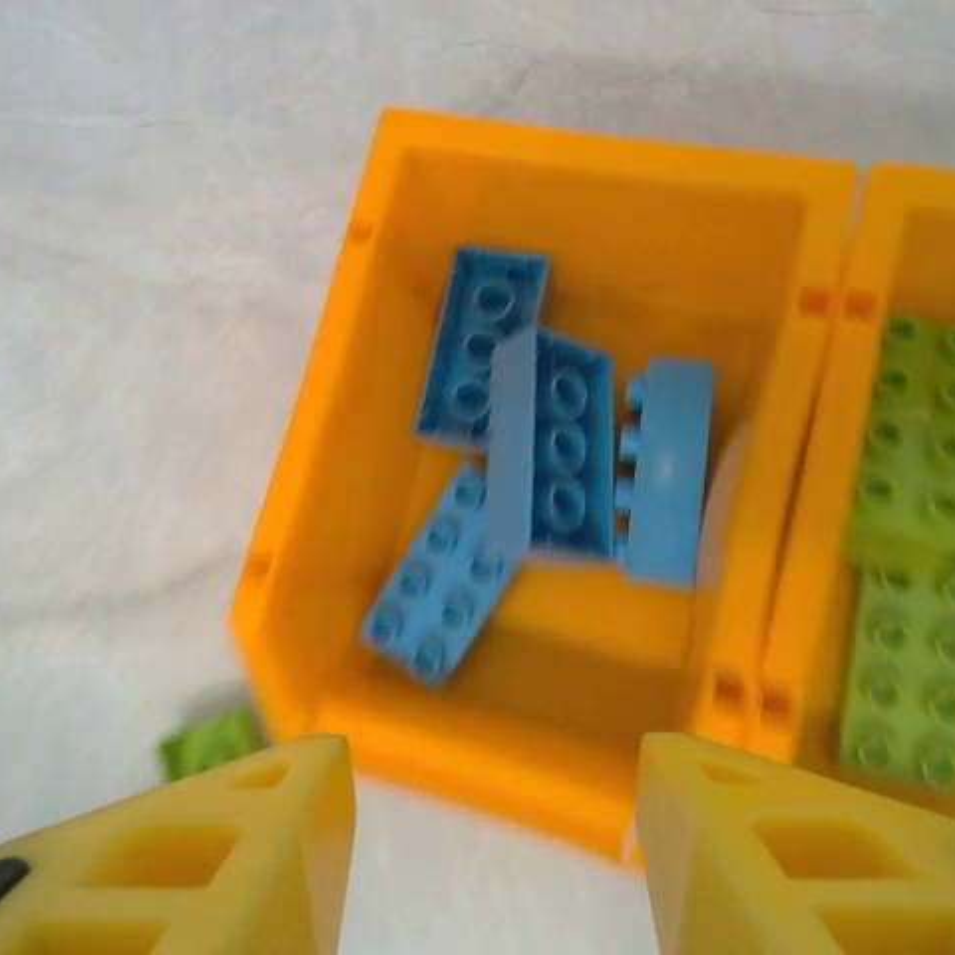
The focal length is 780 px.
**If crop_x is updated from the green brick at [916, 627]'s center x to the blue lego at [496, 289]'s center x, does the crop move toward the right or left?
(A) left (B) right**
A

**If I want a cropped picture showing the green brick at [916, 627] without the blue lego at [496, 289], should I cut from the left or right side?
(A) right (B) left**
B

